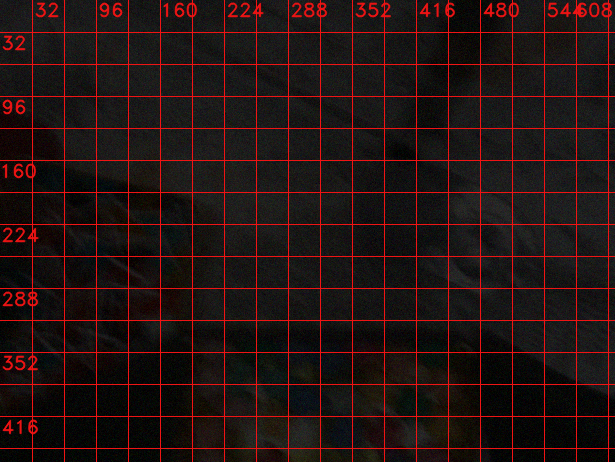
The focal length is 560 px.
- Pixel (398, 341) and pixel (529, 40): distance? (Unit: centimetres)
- About 21.2 cm.
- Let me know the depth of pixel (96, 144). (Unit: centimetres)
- About 37.2 cm.
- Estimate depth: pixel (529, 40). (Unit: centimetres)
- About 35.6 cm.
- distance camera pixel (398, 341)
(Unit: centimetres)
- About 29.8 cm.
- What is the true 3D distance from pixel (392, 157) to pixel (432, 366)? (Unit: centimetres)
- About 13.2 cm.
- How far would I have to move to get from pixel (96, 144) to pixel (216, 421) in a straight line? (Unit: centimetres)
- About 19.4 cm.
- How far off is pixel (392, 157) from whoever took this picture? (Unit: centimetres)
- About 35.1 cm.
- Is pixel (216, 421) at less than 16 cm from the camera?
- No.
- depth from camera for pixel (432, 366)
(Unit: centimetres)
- About 33.2 cm.
